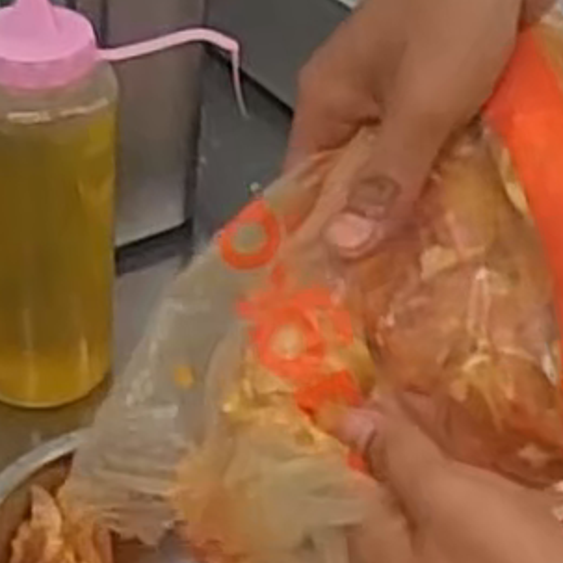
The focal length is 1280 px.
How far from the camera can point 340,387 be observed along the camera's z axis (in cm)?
43.9

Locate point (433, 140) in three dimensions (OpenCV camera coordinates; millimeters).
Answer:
(52, -48, 441)

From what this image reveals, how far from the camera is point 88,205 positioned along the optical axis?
746mm

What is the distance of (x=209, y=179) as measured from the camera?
0.982m

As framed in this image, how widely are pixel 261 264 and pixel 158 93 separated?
0.358m

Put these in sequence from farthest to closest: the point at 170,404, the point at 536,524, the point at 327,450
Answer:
the point at 170,404 → the point at 327,450 → the point at 536,524

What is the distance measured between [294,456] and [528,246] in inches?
4.18

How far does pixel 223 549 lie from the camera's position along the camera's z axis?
474 mm

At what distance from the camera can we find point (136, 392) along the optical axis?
0.472 m

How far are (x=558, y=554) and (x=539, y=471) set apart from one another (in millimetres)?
68

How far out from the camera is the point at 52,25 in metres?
0.610

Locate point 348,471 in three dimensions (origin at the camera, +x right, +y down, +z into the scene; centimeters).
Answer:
(2.1, 5.9, 41.2)

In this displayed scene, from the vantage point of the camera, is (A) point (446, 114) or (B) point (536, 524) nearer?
(B) point (536, 524)

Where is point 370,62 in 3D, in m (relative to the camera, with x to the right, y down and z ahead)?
(0.031, -0.075, 0.438)

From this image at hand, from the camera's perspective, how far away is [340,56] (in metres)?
0.442

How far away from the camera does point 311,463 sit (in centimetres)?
41.9

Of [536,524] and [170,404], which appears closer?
[536,524]

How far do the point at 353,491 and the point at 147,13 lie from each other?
1.360ft

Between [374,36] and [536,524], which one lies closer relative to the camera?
[536,524]

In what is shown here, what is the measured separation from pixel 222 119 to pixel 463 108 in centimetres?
53.8

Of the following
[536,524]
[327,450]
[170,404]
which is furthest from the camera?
[170,404]

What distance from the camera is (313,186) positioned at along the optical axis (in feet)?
1.548
